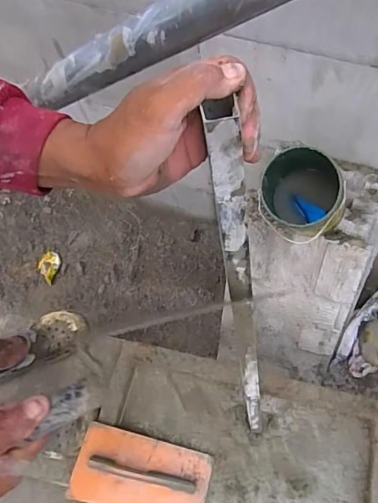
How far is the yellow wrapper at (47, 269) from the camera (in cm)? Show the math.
Endpoints: (57, 252), (42, 278)
Actual size ≈ 11.9 cm
Size in pixels = sqrt((57 - 42)^2 + (278 - 252)^2) = 30 px
Focal length ≈ 440 px
Distance = focal length * actual size / size in pixels = 440 * 11.9 / 30 = 174.5 cm
